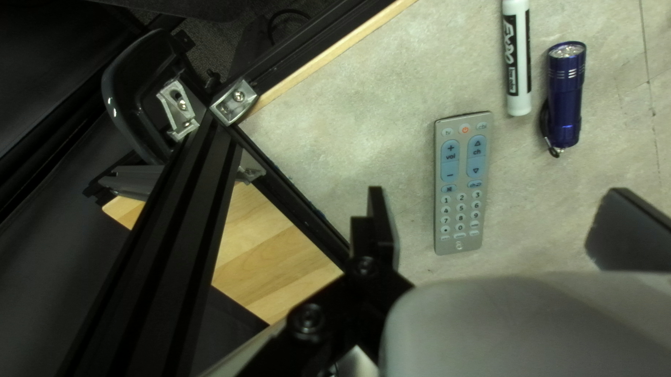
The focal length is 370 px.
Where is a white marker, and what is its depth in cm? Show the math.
Location: (518, 29)
Opposite edges: (504, 58), (529, 57)
Size in the image = sqrt((529 - 504)^2 + (58 - 57)^2) = 25 px
True size: about 1.8 cm
Distance = focal length * true size / size in the image = 370 * 1.8 / 25 = 26.6 cm
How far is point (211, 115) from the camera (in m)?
0.275
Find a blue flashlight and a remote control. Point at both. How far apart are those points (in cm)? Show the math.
Blue flashlight: at (560, 113), depth: about 30.6 cm
Remote control: at (462, 130), depth: about 30.8 cm
Gap in the image plane: about 8.1 cm
Depth gap = 30.8 - 30.6 = 0.2 cm
Total distance = sqrt(gap in the image plane^2 + depth gap^2) = sqrt(8.1^2 + 0.2^2) = 8.1 cm
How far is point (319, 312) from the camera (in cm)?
9.7
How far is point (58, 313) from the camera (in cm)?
51.4
